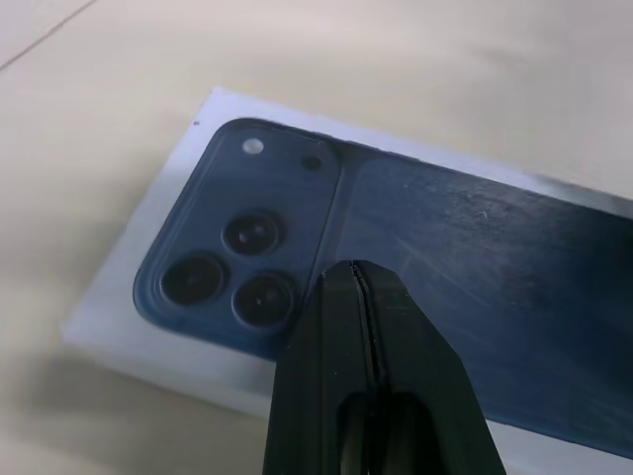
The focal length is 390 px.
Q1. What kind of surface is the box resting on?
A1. It rests on a smooth, pale cream or off-white surface.

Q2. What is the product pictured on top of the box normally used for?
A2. Calls, messages, apps and photos

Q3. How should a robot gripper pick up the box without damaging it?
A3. Grip it gently across its narrower sides and keep it level, without crushing the cardboard.

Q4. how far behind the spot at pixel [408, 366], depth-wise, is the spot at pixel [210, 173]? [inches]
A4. 2.2 inches.

